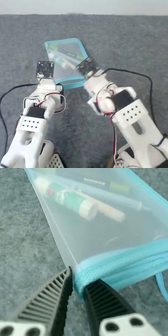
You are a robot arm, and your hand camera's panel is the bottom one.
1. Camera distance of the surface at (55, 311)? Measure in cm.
7.5 centimetres
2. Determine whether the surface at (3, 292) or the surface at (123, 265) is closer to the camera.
the surface at (123, 265)
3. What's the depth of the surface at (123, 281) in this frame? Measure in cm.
11.8 centimetres
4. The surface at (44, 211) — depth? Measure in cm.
18.2 centimetres
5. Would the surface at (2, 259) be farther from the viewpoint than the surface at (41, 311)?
yes
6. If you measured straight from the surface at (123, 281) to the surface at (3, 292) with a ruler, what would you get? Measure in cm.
12.6 centimetres
